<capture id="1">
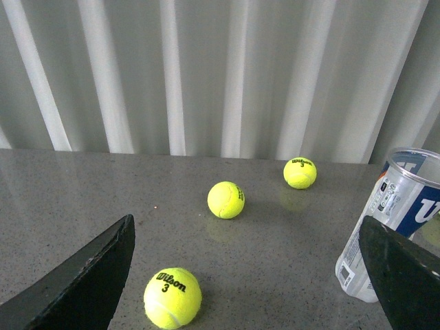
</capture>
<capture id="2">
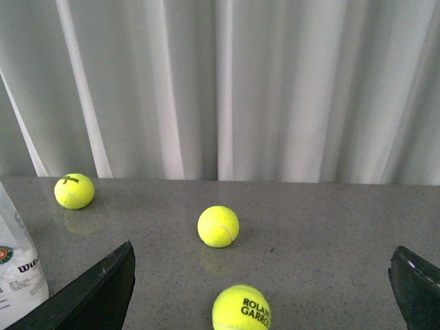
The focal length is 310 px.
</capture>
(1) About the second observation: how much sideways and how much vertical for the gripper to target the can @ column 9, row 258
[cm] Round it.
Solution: left: 25, down: 16
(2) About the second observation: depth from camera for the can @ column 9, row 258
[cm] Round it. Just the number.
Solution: 33
